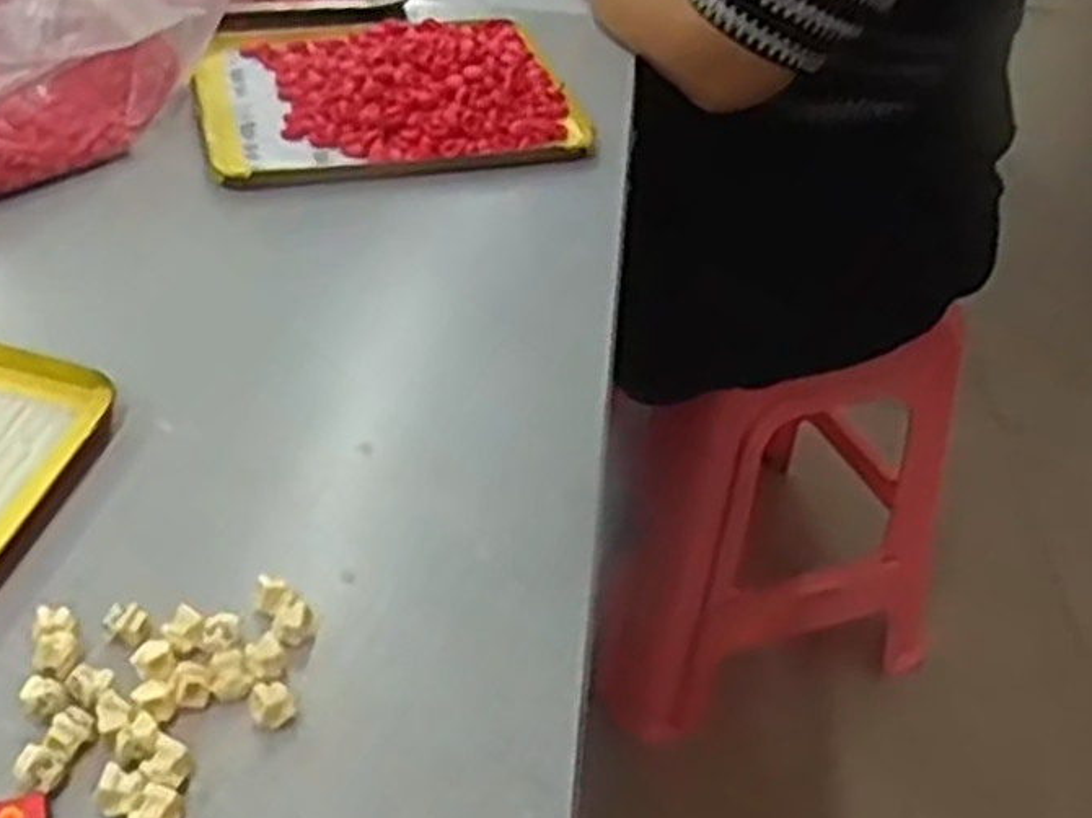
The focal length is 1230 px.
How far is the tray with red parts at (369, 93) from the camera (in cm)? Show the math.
Opposite edges: (196, 113), (564, 86)
Actual span ≈ 24.9 cm
Span in the image = √((564 - 196)² + (113 - 86)²) = 369 px
Distance from the camera = focal length · actual span / span in the image = 1230 · 24.9 / 369 = 83.0 cm
